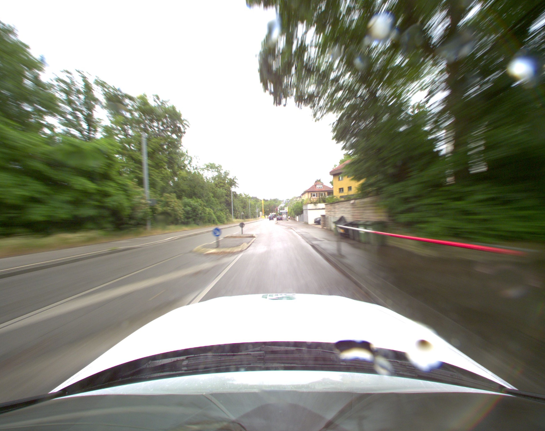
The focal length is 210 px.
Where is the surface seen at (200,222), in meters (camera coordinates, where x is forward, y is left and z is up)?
(31.12, 10.74, -1.01)

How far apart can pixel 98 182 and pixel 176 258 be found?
9.57 meters

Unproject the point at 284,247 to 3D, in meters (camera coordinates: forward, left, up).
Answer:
(9.85, -0.55, -1.51)

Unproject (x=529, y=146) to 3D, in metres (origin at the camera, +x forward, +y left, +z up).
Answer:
(4.25, -5.37, 1.42)

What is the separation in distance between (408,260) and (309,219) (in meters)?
24.8

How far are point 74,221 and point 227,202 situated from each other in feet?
157

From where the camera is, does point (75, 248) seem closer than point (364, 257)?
No

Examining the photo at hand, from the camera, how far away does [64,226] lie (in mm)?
12077

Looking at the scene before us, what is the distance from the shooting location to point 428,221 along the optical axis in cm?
630

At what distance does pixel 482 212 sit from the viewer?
5.27 meters

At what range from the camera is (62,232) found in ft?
36.7

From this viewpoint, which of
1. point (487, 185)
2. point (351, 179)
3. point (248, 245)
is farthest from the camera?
point (351, 179)

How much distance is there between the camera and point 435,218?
6.09 m

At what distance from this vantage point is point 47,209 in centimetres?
1040

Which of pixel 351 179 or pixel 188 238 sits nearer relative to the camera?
pixel 351 179

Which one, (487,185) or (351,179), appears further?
(351,179)

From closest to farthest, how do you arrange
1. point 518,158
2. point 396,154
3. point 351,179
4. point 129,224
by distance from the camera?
point 518,158, point 396,154, point 351,179, point 129,224

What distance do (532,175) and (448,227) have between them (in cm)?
228

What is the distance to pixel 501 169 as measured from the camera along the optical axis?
17.3 ft

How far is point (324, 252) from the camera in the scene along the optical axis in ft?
25.2

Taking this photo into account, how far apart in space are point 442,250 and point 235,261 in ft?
20.7

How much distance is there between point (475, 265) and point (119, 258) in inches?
434

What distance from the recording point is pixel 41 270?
6284 mm
